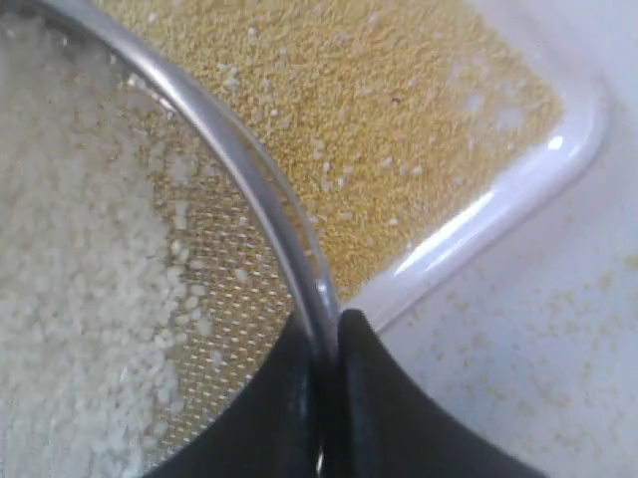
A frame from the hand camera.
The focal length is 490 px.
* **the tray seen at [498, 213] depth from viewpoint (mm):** 187
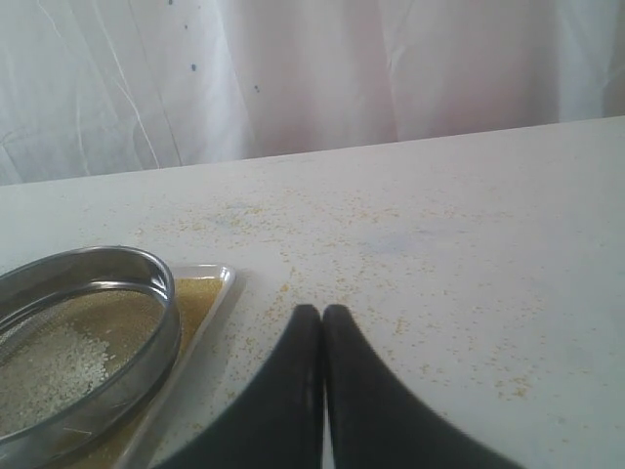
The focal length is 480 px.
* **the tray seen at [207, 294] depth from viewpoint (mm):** 460
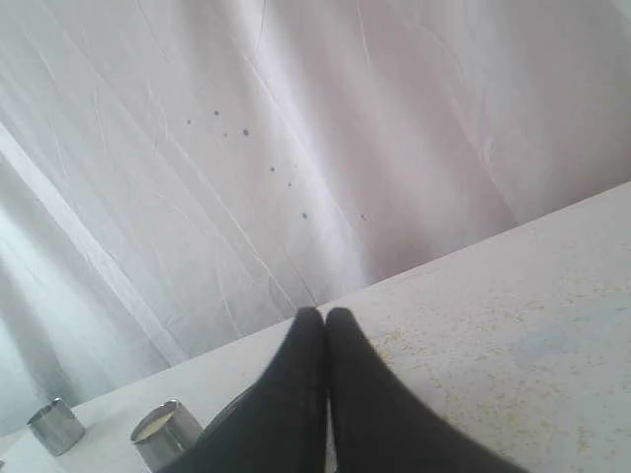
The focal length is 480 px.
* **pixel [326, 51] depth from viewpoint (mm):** 753
